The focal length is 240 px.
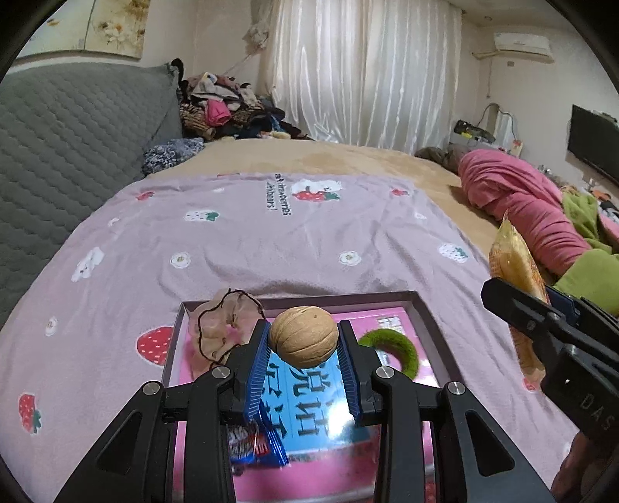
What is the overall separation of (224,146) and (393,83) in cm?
199.2

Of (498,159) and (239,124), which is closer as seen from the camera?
(498,159)

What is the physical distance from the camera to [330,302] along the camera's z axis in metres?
0.294

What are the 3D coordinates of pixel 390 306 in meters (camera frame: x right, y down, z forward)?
(0.116, 0.057, 0.311)

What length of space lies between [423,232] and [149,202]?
666 mm

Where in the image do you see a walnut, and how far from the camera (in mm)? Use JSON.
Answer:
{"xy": [303, 336], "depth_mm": 101}

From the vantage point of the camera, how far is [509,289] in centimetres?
9.0

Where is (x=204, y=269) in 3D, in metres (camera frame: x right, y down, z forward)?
(-0.153, 0.007, 0.338)

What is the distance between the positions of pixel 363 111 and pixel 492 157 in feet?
6.177

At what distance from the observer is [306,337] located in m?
0.101

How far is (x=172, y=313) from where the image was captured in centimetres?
27.6

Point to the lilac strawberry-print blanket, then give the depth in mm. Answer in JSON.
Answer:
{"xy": [271, 240], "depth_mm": 406}

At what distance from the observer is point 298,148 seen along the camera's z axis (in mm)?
1081

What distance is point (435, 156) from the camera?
1301 millimetres

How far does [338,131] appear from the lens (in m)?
2.083

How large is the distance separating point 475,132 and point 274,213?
305.9 cm

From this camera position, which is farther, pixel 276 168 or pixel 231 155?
pixel 231 155

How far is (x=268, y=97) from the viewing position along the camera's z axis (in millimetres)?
1845
